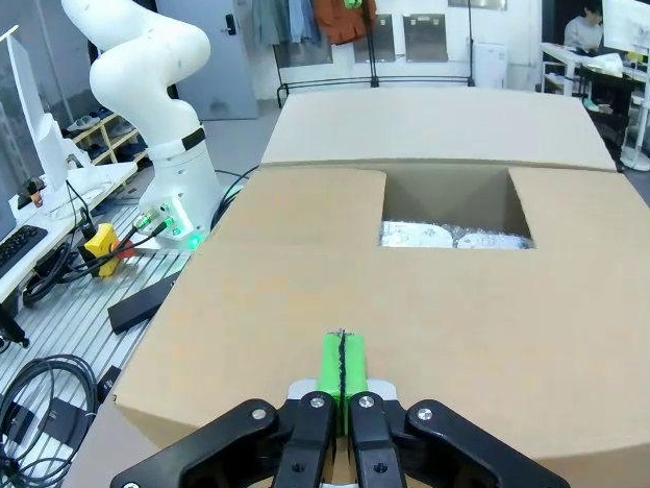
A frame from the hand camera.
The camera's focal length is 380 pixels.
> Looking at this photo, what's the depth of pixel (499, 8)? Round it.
About 304 cm.
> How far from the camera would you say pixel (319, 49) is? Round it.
Depth: 371 cm.
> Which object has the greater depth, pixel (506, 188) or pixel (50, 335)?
The farther one is pixel (50, 335).
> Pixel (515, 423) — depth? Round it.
Close to 12 cm.
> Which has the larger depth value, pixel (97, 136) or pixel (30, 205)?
Pixel (97, 136) is the more distant one.
